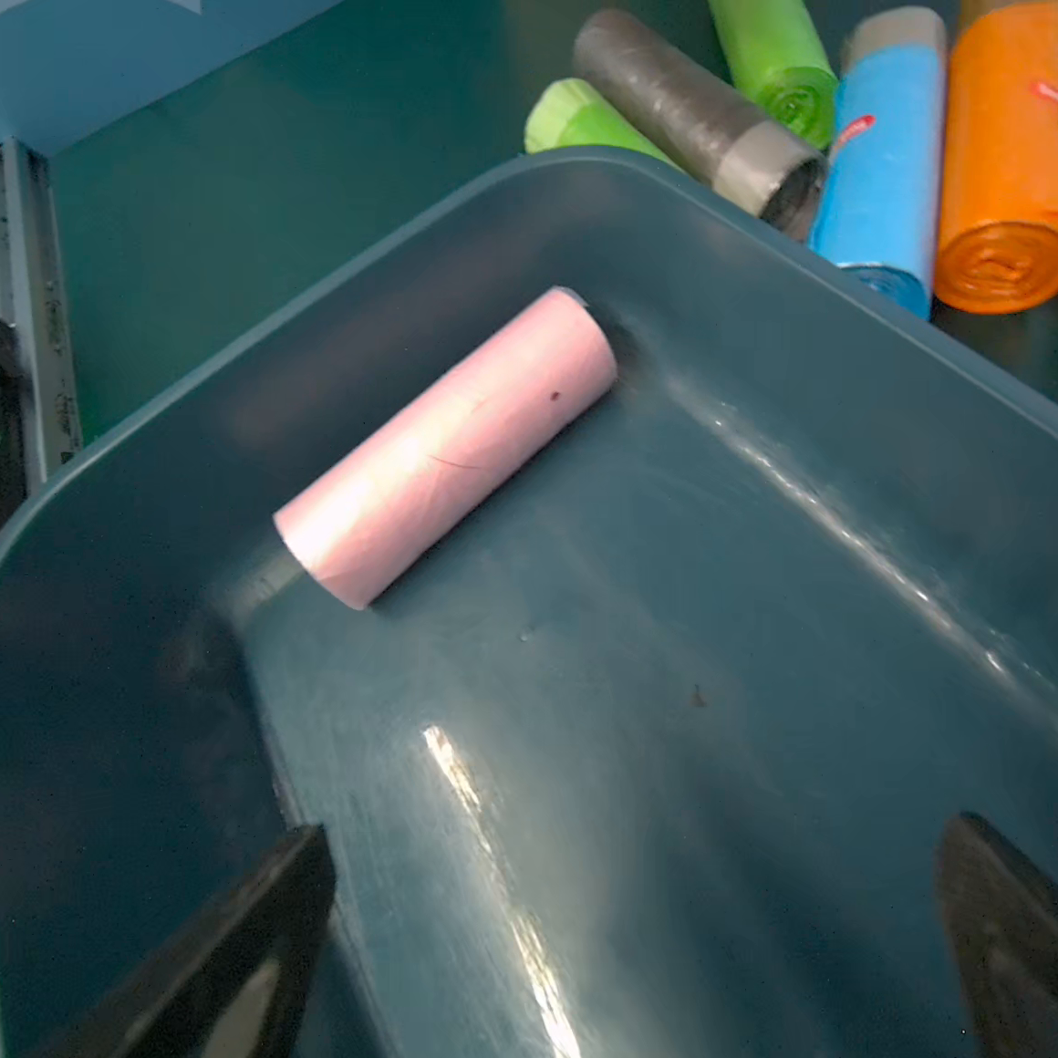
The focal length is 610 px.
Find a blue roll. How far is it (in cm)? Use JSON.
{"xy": [873, 233], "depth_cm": 22.1}
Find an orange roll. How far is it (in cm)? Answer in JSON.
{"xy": [1006, 237], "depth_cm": 21.9}
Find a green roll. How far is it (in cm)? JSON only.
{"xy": [769, 39], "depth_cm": 28.1}
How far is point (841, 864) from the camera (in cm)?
16.8
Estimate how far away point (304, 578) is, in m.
0.24
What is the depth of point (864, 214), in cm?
22.7
